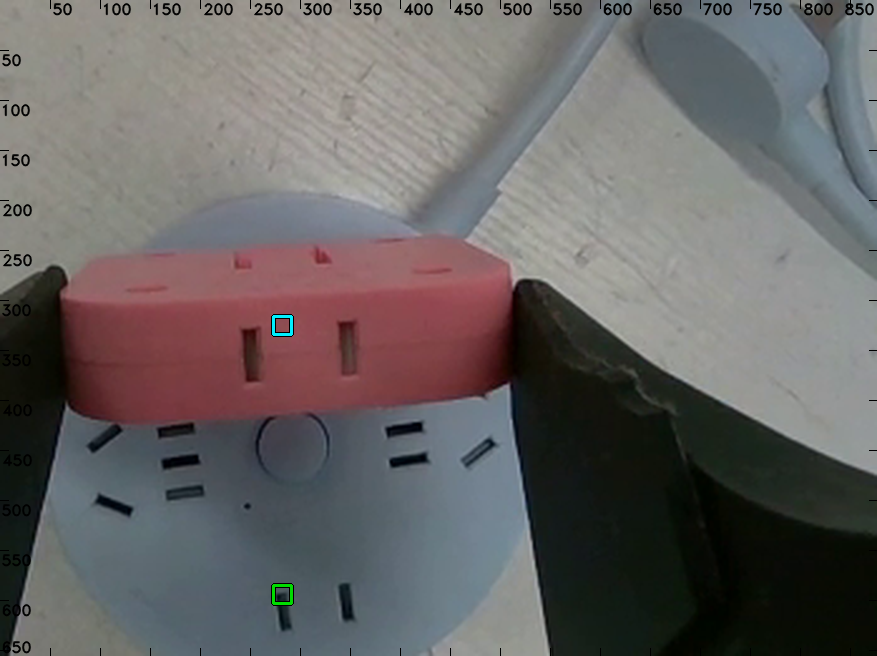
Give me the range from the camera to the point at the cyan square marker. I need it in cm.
12.9 cm.
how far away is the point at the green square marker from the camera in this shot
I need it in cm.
19.8 cm.
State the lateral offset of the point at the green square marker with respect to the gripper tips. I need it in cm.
Left by 0.4 cm.
